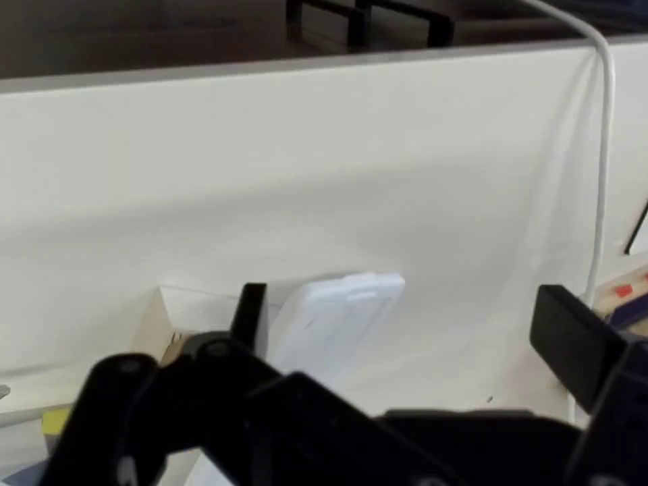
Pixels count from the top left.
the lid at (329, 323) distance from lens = 47.5 cm.
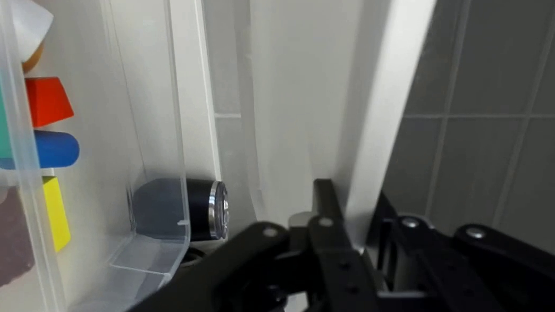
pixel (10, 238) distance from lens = 25.5 cm.
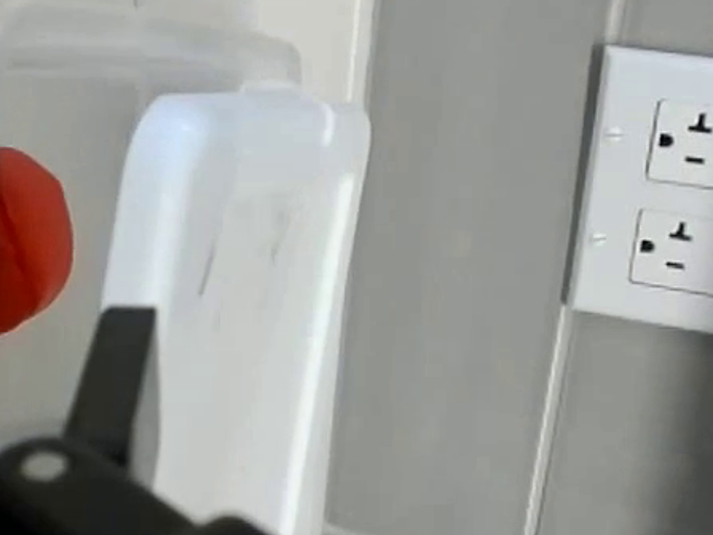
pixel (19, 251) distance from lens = 34.7 cm.
